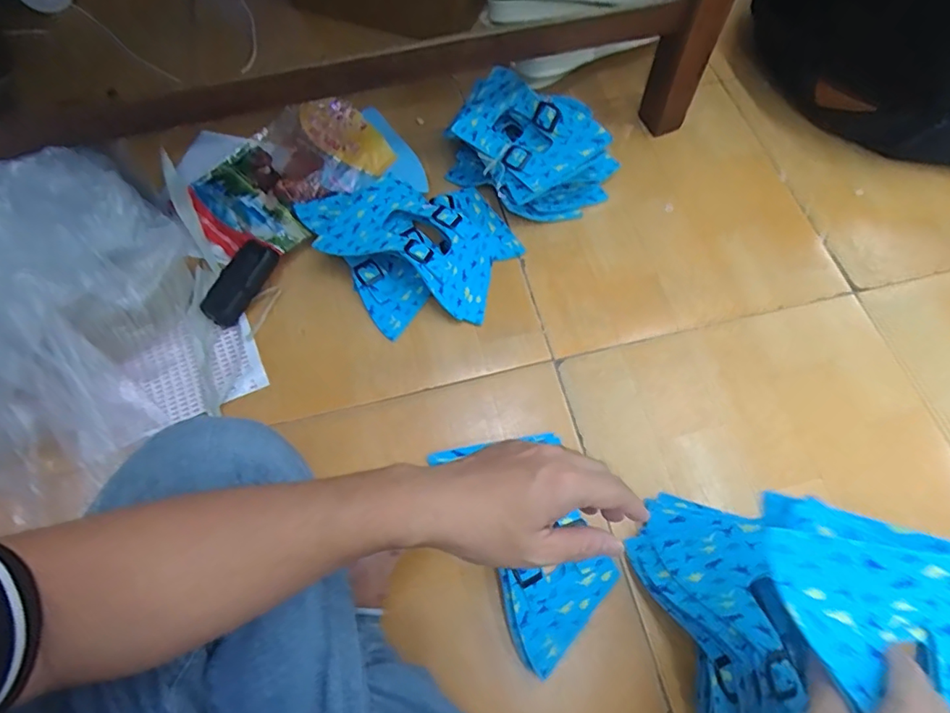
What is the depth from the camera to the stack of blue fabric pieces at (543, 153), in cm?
68.2
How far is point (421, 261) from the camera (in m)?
0.621
